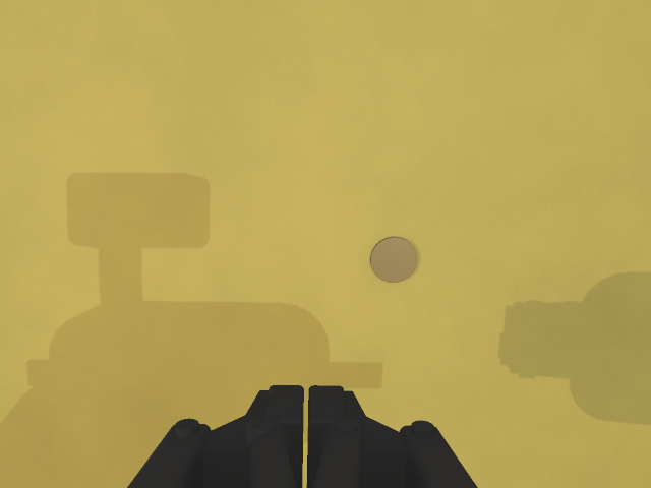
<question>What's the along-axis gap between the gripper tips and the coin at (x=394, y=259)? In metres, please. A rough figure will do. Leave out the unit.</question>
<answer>0.09</answer>
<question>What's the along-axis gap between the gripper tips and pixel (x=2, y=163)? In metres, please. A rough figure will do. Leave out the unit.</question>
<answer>0.09</answer>
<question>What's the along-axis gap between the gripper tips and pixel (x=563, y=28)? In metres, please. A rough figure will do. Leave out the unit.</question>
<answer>0.09</answer>
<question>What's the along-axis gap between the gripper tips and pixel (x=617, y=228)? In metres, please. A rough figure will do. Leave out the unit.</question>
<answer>0.09</answer>
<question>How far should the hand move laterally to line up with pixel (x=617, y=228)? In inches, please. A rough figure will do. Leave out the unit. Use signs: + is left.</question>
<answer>-5</answer>
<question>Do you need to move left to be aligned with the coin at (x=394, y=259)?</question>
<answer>nope</answer>
